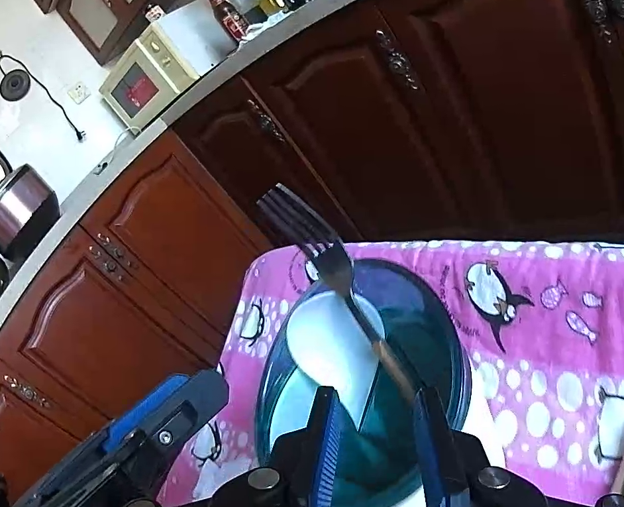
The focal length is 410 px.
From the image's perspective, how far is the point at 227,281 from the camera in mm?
1346

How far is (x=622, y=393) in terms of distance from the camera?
186mm

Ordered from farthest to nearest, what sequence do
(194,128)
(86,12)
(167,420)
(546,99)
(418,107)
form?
(86,12)
(194,128)
(418,107)
(546,99)
(167,420)

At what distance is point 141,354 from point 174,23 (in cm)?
110.1

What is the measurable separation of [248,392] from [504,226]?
788 millimetres

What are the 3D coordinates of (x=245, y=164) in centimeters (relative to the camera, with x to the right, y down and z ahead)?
(-20.3, -26.9, 120.3)

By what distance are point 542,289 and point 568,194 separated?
68.6cm

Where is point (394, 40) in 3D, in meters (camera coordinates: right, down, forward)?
(0.146, -0.424, 0.715)

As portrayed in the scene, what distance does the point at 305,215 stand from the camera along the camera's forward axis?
0.208 metres

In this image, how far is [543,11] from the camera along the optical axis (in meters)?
0.525

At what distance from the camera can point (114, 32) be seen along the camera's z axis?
136.9 cm

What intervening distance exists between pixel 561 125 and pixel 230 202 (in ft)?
3.409

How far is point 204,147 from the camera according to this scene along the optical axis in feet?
4.027

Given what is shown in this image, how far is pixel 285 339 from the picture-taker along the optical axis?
8.99 inches

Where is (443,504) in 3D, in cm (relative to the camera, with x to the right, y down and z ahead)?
(2.5, 5.0, 6.7)

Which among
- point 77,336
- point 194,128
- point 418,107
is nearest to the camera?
point 418,107

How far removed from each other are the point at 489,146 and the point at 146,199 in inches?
37.43

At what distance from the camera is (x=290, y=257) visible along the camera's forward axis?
1.516 feet

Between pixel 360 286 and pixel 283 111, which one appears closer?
pixel 360 286

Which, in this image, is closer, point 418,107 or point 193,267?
point 418,107

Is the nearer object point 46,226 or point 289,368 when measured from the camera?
point 289,368

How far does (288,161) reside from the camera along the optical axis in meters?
1.118

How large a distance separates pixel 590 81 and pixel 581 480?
69.1 cm
